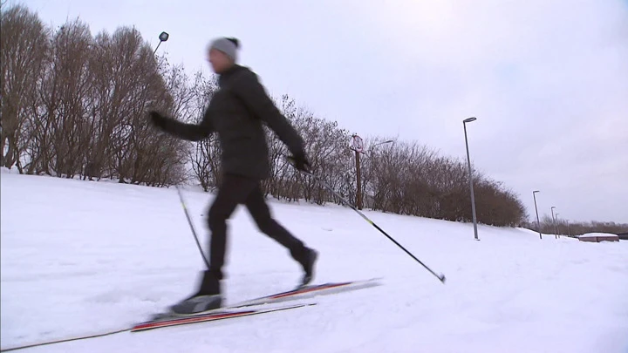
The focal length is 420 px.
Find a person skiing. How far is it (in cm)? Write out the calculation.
Position in the image: (238, 166)
Endpoints: (220, 304), (235, 40)
Apparent span = √((235 - 220)² + (304 - 40)²) = 264 px
True span ≈ 164.6 cm
Distance from the camera = focal length · true span / apparent span = 420 · 164.6 / 264 = 261.9 cm
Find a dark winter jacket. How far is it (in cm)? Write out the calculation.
Position in the image: (241, 124)
Endpoints: (209, 105), (303, 157)
Apparent span = √((303 - 209)² + (157 - 105)²) = 107 px
True span ≈ 65.8 cm
Distance from the camera = focal length · true span / apparent span = 420 · 65.8 / 107 = 258.3 cm
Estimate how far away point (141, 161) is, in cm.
244.2
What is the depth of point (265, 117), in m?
2.640
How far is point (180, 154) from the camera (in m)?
2.611
